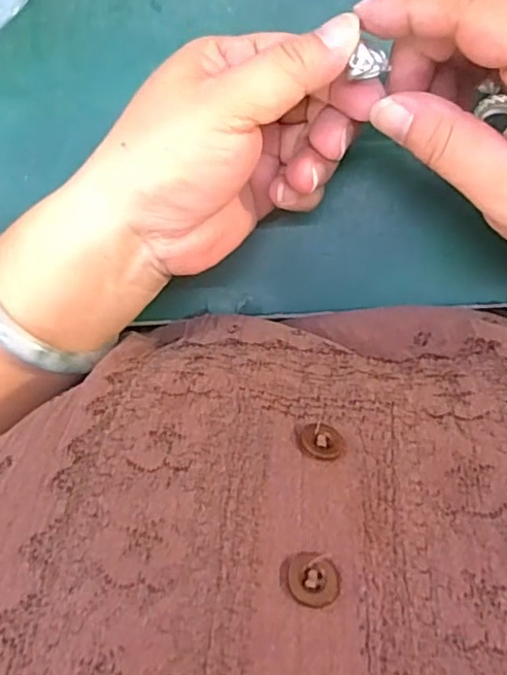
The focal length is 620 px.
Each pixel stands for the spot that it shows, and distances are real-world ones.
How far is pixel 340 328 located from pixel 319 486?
0.11m

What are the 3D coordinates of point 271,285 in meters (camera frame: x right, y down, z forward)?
(0.008, -0.025, 0.285)

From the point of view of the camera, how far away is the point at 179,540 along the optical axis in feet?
0.53

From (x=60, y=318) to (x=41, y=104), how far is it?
0.12 m

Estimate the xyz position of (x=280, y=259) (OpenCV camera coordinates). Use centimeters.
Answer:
(1.3, -3.7, 28.4)

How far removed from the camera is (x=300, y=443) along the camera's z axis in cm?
17.9

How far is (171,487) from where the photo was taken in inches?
6.73

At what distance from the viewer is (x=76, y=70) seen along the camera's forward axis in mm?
279

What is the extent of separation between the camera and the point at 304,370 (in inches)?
8.49

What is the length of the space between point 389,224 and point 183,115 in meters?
0.12

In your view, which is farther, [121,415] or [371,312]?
[371,312]

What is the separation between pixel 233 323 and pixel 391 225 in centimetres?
8.3

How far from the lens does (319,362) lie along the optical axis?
0.728 ft

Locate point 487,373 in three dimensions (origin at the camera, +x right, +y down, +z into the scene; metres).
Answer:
(0.077, 0.011, 0.207)

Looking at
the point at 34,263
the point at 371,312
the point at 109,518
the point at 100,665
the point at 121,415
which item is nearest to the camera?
the point at 100,665

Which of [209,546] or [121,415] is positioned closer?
[209,546]

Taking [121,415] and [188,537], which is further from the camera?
[121,415]

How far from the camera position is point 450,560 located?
0.531 feet

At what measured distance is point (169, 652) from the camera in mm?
147

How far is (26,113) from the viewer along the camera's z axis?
0.937 ft

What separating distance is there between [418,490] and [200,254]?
11.0 centimetres

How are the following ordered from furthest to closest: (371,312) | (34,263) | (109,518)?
(371,312), (34,263), (109,518)
